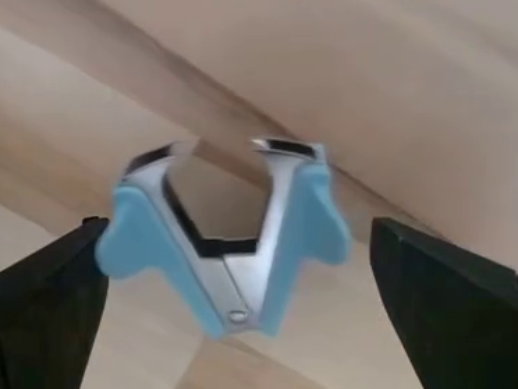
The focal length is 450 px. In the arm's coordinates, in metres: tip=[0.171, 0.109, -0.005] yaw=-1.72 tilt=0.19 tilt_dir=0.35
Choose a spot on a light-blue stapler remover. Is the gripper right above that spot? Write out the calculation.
Light-blue stapler remover: at (240, 282)
Spot straight below the gripper: (245, 242)
Gap right in the picture ≈ -0.001 m
Gap up in the picture ≈ -0.006 m
Picture right, in the arm's axes = (cos(yaw), sin(yaw)) = (cos(-1.72), sin(-1.72)) = (-0.149, -0.989)
Picture up, in the arm's axes = (-sin(yaw), cos(yaw)) = (0.989, -0.149)
Move = gap right × picture right + gap up × picture up = -0.001 × (-0.149, -0.989) + (-0.006) × (0.989, -0.149) = (-0.006, 0.002) m
Target = tip + move = (0.171, 0.109) + (-0.006, 0.002) = (0.165, 0.111) m
Distance to move = √((-0.006)² + 0.002²) = 0.006 m
Lined up (within 0.02 m)? 0.006 < 0.02, so yes
